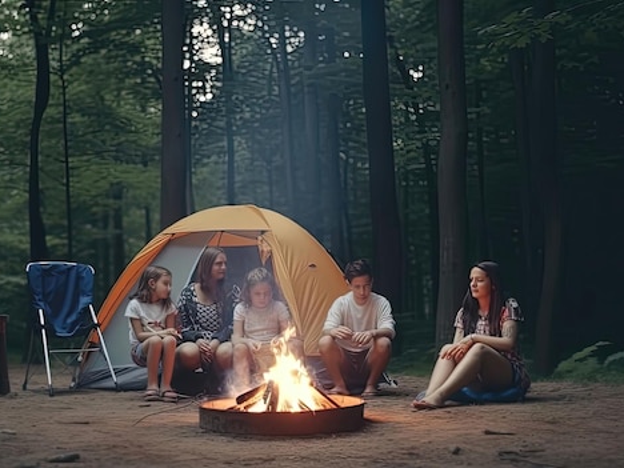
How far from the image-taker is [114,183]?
18.4m

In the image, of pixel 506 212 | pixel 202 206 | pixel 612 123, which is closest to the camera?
pixel 612 123

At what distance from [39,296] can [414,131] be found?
8431mm

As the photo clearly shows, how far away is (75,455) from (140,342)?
3.09 meters

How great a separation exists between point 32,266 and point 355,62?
862 cm

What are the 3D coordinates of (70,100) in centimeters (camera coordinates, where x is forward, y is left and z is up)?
(1771, 436, 240)

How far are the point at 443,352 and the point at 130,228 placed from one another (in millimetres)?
18086

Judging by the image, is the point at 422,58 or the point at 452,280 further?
the point at 422,58

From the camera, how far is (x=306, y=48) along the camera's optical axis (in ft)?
57.9

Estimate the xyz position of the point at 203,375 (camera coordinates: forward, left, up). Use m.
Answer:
(7.87, 0.87, -1.13)

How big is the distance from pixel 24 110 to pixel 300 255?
985 cm

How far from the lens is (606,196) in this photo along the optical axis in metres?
14.6

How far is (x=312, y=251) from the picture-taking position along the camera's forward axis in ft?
28.8

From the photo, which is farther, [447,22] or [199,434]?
[447,22]

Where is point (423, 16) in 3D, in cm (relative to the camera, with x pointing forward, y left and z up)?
(1427, -160, 313)

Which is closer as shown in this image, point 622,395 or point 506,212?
point 622,395

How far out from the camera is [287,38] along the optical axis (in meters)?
18.0

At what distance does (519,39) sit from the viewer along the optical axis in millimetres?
8931

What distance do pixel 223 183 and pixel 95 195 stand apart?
6.10 metres

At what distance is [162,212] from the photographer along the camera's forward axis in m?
10.8

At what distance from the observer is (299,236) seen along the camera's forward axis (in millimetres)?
8812

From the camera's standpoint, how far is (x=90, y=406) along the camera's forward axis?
7244 millimetres

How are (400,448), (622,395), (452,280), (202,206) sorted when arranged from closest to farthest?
(400,448) → (622,395) → (452,280) → (202,206)
